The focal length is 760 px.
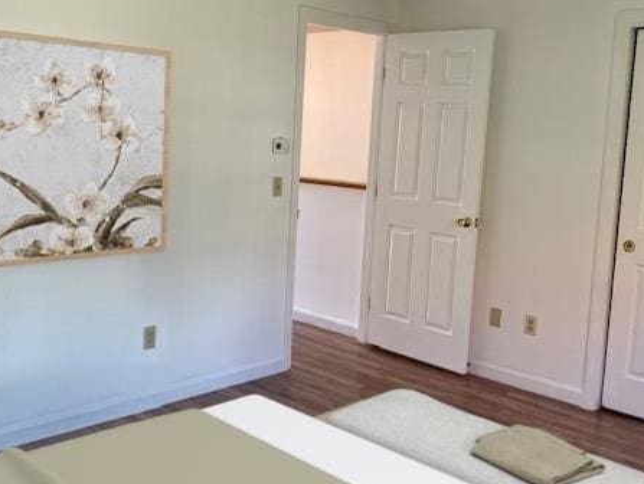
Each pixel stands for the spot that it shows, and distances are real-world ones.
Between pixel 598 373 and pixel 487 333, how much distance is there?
2.22ft

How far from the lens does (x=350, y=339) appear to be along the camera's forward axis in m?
5.09

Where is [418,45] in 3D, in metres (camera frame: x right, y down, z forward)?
(0.57, -1.16, 4.44)

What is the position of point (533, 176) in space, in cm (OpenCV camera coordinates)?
(116, -36, 415)

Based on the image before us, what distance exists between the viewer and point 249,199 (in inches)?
157

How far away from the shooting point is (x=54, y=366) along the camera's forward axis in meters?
3.31

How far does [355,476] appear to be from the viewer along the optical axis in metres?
2.03

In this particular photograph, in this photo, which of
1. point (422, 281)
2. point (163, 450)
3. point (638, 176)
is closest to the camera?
point (163, 450)

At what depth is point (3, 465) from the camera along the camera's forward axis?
6.23 feet

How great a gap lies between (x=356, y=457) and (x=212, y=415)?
491 millimetres

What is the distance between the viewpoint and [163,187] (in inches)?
140

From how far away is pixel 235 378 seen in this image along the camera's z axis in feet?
13.5

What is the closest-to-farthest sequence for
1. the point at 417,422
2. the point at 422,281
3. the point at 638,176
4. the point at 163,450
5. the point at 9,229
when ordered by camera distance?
the point at 163,450 < the point at 417,422 < the point at 9,229 < the point at 638,176 < the point at 422,281

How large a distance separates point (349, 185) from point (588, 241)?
1.70m

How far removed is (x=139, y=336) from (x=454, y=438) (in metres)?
1.78

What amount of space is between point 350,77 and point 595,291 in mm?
2189

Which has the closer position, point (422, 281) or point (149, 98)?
point (149, 98)

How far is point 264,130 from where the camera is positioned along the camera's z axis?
4.00 meters

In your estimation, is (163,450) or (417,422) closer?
(163,450)

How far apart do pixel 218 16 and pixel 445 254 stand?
1.85 m

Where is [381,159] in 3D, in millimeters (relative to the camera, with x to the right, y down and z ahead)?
(369, -519, 4727)

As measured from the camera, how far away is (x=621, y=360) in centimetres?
392

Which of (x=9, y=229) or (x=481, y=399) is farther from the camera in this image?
(x=481, y=399)
